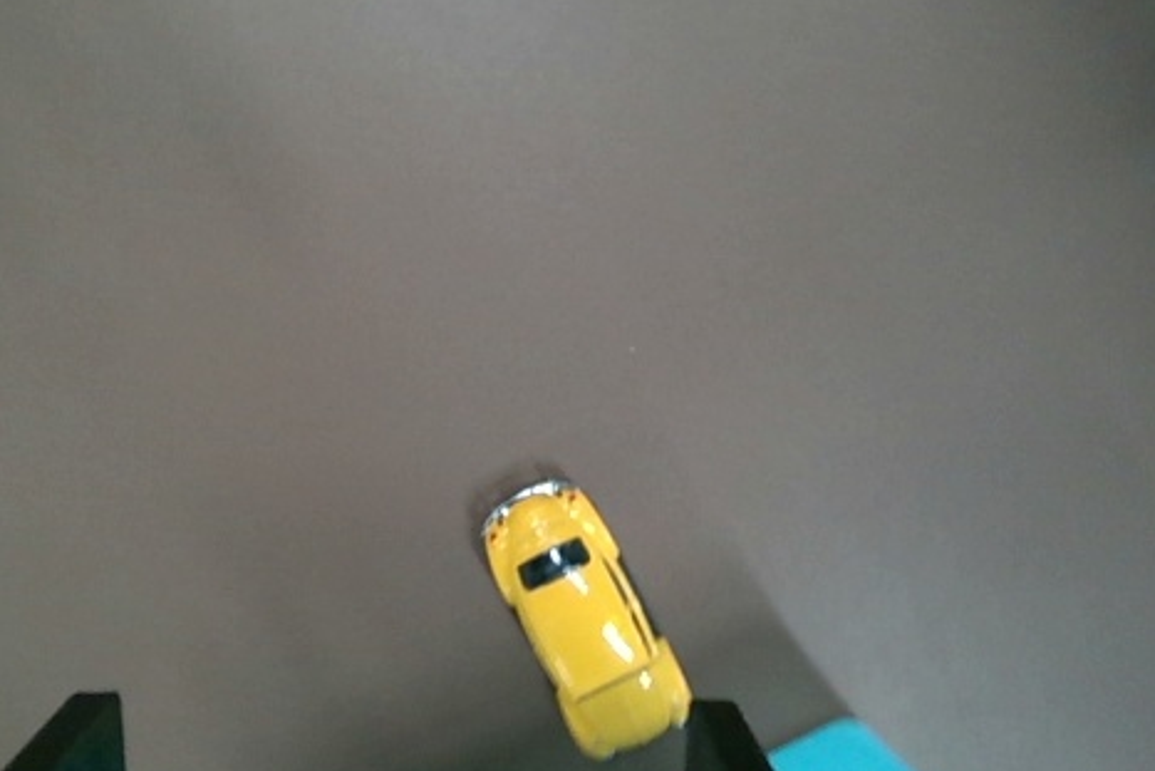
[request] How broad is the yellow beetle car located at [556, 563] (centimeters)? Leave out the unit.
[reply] 4.1
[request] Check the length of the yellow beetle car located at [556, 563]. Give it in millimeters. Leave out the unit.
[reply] 100
